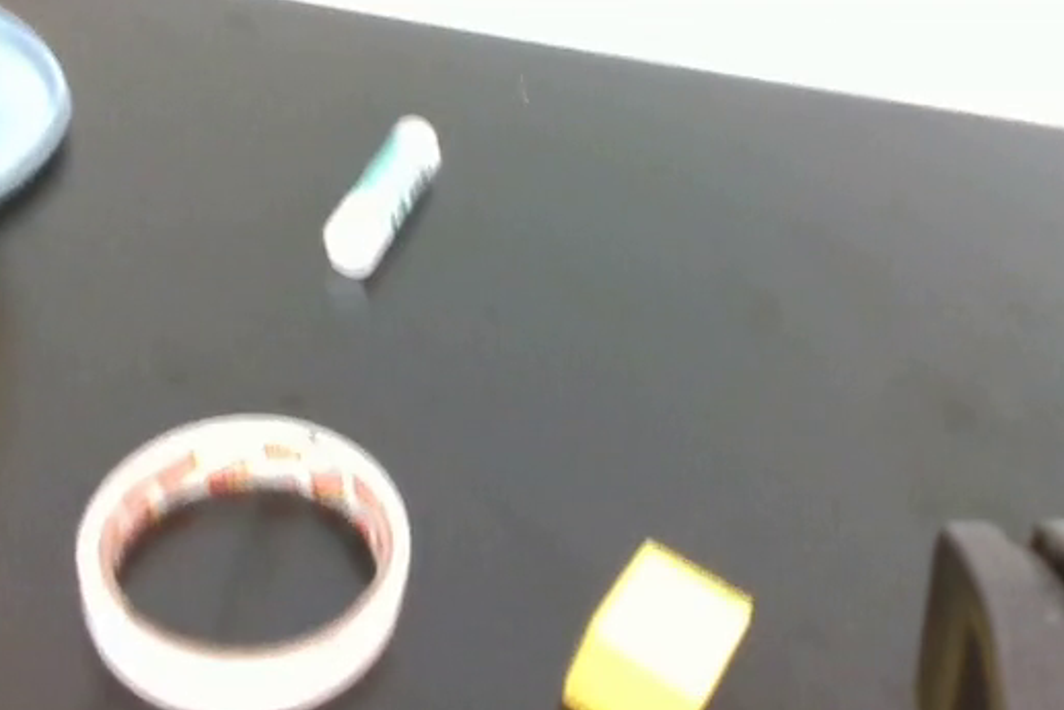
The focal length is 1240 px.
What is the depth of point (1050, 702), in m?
0.081
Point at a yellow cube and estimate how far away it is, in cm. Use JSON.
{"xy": [657, 649], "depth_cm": 33.9}
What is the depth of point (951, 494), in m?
0.457
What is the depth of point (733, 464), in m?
0.450
